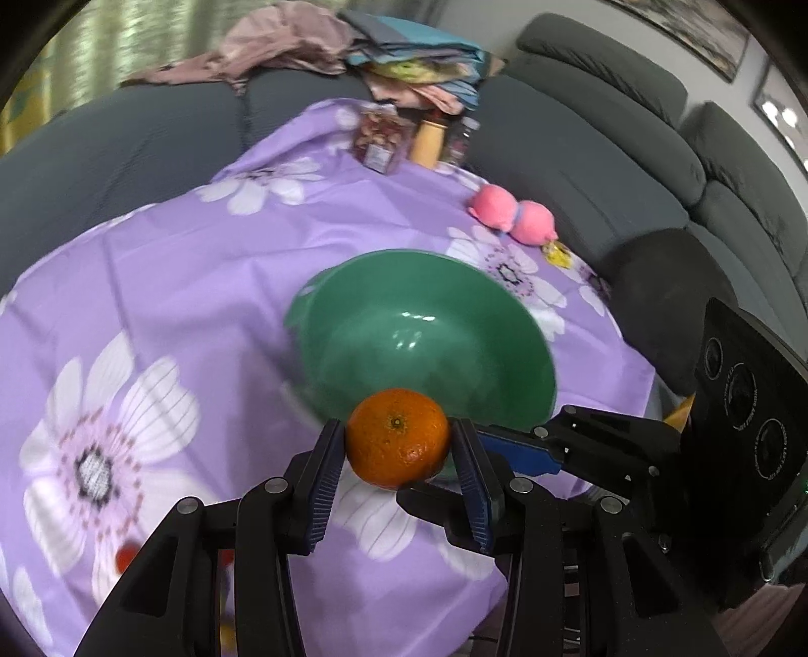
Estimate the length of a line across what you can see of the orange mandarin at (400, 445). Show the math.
Physical size ≈ 3.7 cm
Endpoints: (381, 391), (413, 482)
Size in pixels = √((413 − 381)² + (482 − 391)²) = 96 px
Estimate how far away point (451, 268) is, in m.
0.289
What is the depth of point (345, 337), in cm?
28.0
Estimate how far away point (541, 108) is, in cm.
53.8
